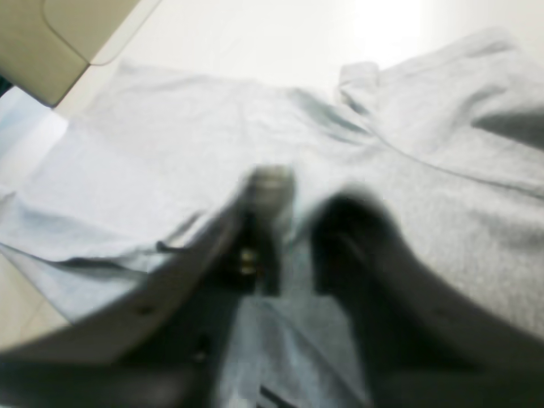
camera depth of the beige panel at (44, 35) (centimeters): 49.2
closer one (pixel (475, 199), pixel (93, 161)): pixel (475, 199)
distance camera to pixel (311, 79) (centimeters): 32.3
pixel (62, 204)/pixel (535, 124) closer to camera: pixel (535, 124)
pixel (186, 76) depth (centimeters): 41.7
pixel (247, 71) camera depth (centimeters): 37.2
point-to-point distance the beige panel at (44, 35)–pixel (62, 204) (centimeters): 28.6
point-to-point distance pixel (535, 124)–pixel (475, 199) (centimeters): 7.3
